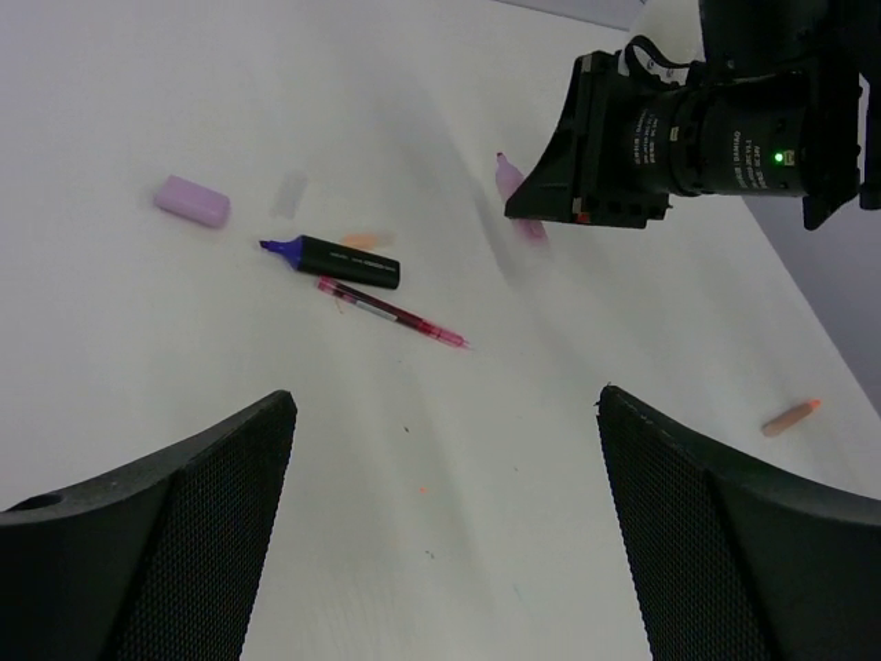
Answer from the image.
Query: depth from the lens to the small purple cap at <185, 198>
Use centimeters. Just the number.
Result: 34.6
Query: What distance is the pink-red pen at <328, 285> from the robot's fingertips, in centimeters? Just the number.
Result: 24.2
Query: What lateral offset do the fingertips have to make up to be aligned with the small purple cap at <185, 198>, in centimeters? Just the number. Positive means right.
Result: -16.8
